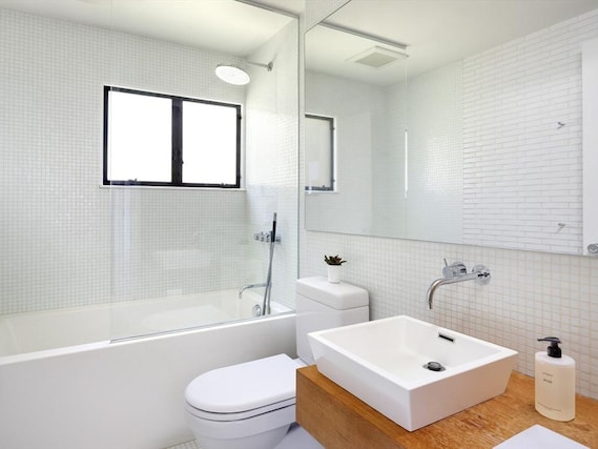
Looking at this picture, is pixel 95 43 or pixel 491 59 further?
pixel 95 43

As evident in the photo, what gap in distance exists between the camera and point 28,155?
2.44m

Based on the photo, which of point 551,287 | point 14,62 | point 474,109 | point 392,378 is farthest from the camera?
point 14,62

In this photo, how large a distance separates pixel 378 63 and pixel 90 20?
6.86ft

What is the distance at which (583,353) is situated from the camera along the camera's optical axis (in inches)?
40.5

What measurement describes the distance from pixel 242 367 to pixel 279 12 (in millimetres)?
2267

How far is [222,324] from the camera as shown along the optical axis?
7.07 feet

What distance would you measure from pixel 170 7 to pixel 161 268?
1.70 meters

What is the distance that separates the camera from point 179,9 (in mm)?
2302

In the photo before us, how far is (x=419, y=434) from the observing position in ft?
2.67

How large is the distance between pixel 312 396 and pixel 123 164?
71.8 inches

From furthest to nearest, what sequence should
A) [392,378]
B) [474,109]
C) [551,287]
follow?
[474,109] > [551,287] > [392,378]

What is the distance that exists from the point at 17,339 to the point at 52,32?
6.95 ft

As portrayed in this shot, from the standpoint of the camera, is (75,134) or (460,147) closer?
(460,147)

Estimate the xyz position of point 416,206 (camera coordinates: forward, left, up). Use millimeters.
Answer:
(1541, -506, 77)

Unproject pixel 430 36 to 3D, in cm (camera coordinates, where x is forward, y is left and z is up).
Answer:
(150, -55, 79)

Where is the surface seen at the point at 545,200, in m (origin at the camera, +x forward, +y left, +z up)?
(1.12, -0.77, 0.07)

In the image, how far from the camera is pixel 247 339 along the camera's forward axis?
215 centimetres

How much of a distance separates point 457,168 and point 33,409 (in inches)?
83.0

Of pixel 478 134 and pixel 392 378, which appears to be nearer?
pixel 392 378

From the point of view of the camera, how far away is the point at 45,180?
8.19 ft

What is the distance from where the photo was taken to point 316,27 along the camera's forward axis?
221 cm

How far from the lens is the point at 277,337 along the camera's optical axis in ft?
7.40
